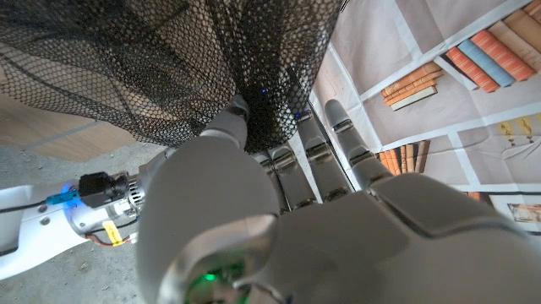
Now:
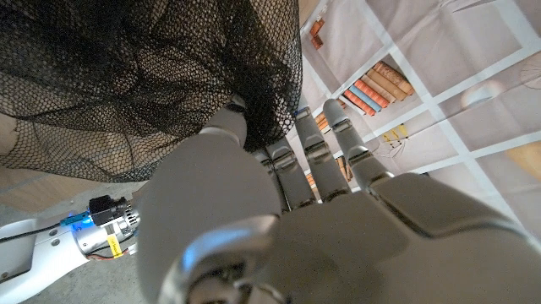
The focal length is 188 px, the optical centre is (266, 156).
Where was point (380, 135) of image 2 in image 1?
[494, 124]
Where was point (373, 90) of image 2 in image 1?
[507, 50]
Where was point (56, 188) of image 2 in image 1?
[92, 144]
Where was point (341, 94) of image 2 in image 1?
[441, 54]
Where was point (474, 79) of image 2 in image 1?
out of view
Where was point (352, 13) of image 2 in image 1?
out of view
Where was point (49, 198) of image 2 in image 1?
[89, 151]
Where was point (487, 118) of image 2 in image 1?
out of view
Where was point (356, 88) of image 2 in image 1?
[472, 45]
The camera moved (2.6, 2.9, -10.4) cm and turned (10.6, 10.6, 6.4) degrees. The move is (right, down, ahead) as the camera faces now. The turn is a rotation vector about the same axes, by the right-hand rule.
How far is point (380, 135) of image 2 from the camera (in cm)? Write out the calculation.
Match in image 1: (494, 124)
Lens distortion: small
With the camera's turn undone = (494, 124) rotated by (-10.6, -10.6, -6.4) degrees = (418, 143)
Disparity in x = 418 − 380 = 38 px
Pixels from centre = 418 − 266 = 152 px
Depth = (focal length × move right − pixels from centre × move ahead) ÷ disparity = (188 × 2.6 − 152 × (-10.4)) ÷ 38 = (488.8 − (-1580.8)) ÷ 38 = 2069.6 ÷ 38 = 54.5 cm
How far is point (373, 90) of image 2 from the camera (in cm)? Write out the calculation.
Match in image 1: (507, 50)
Lens distortion: small, but non-square pixels can throw off triangulation
Estimated depth ≈ 50.8 cm
